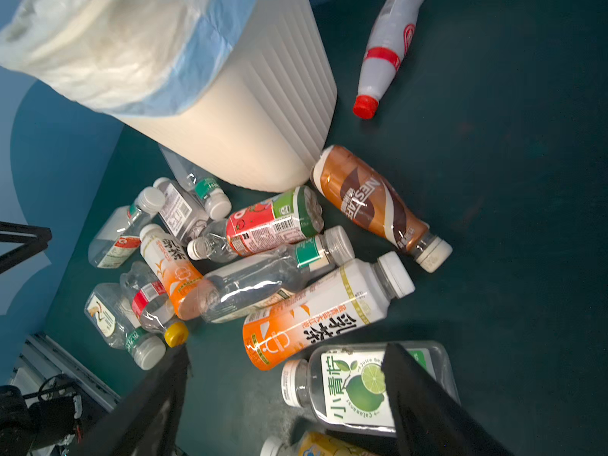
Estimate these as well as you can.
- Suppose the red cap @ (x=367, y=104) stays put and the gripper edges left from the camera's view. Does the gap between them shrink? Answer in JSON.
- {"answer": "no"}
- If I rotate the picture 90 degrees clockwise, is the gripper below or above the brown bottle @ (x=359, y=191)? Answer in JSON.
- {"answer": "above"}
- To crop the white bottle @ (x=392, y=32) out of the photo while keeping the lime bottle @ (x=336, y=384), which edge should you trim from: bottom or top? Answer in JSON.
- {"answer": "top"}
- To crop the brown bottle @ (x=359, y=191) out of the photo while keeping the white bottle @ (x=392, y=32), which edge should you trim from: bottom or top? Answer in JSON.
- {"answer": "bottom"}
- Should the gripper head right in the camera's view if it wants to get sideways closer to the red cap @ (x=367, y=104)? Answer in JSON.
- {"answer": "yes"}
